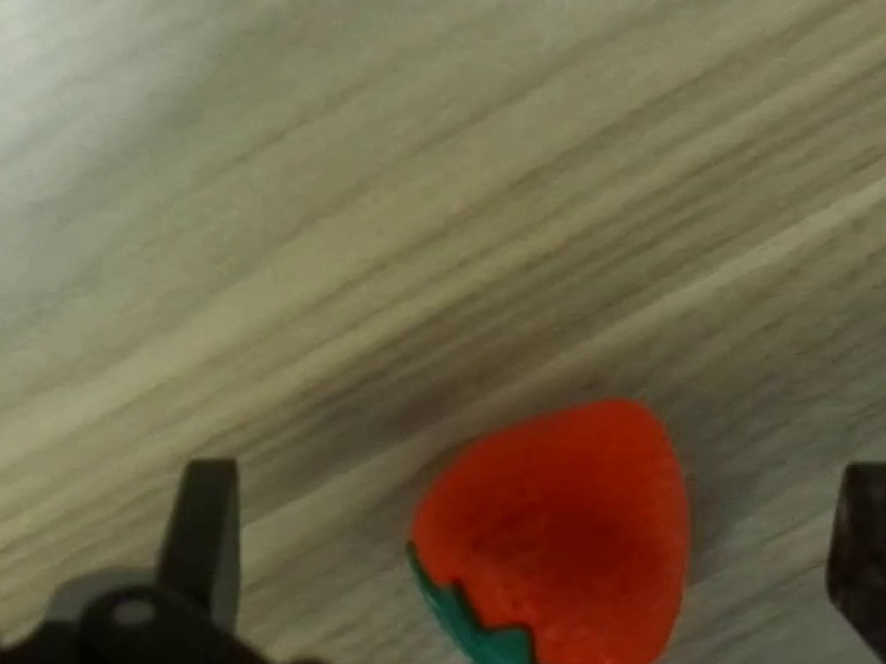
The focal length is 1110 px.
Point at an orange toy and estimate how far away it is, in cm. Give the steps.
Location: (567, 540)
Edges: (427, 603), (689, 515)
Apparent size = √((689 - 427)² + (603 - 515)²) = 276 px
Physical size ≈ 4.5 cm
Distance from the camera = focal length × physical size / apparent size = 1110 × 4.5 / 276 = 18.1 cm
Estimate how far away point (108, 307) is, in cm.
20.1
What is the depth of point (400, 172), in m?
0.193
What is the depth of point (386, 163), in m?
0.193
